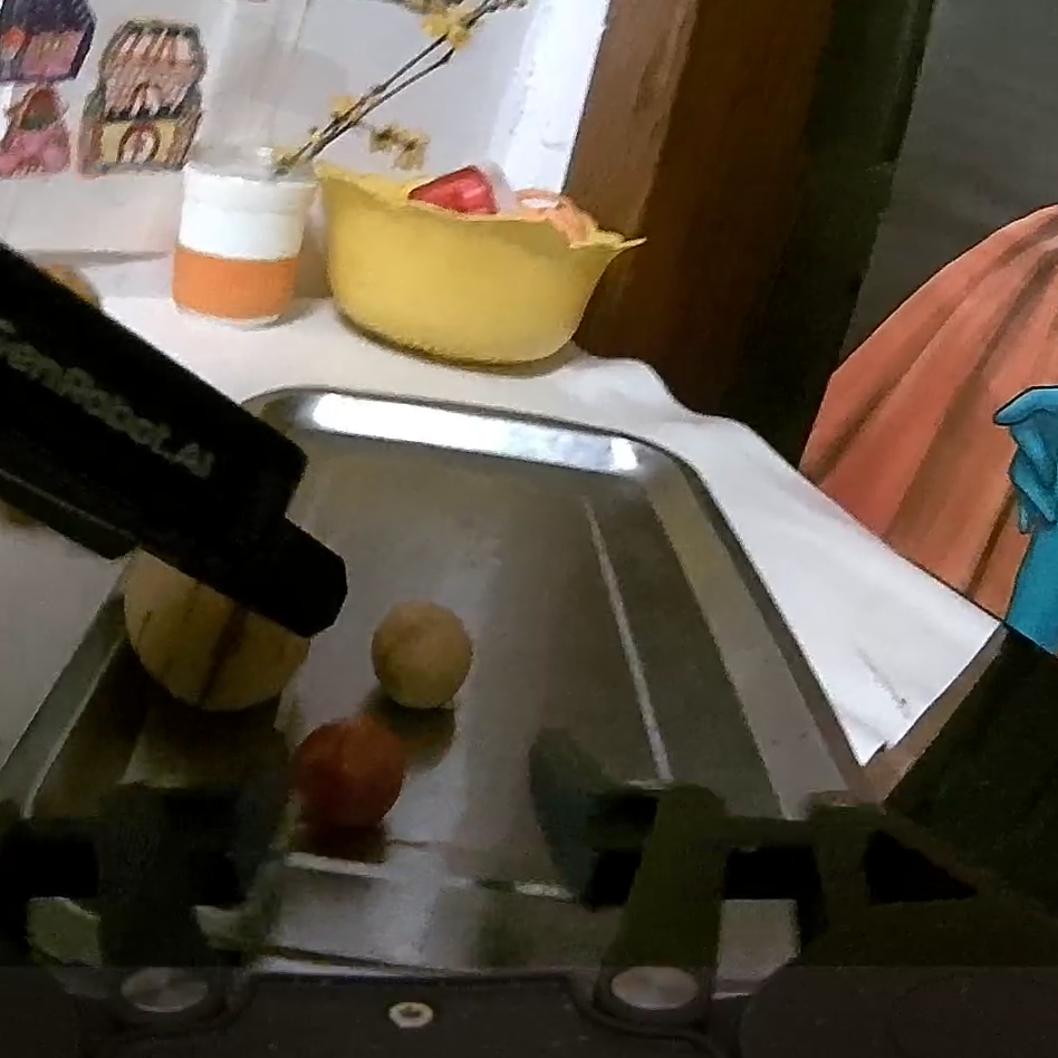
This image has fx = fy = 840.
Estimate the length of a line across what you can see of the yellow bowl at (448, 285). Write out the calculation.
Actual span: about 16.6 cm
Edges: (327, 239), (583, 311)
Span in the image = sqrt((583 - 327)^2 + (311 - 239)^2) = 266 px
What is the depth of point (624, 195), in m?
0.57
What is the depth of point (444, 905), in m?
0.16
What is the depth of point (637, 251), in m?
0.58
